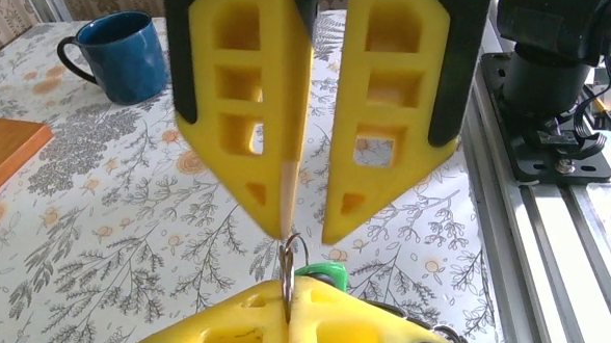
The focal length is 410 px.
- What lateral offset do the fingertips have to make up to be aligned with the blue mug @ (120, 47)? Roughly is fine.
- 0.18 m to the left
- Camera-to-blue mug @ (120, 47) range? Roughly is fine.
- 0.44 m
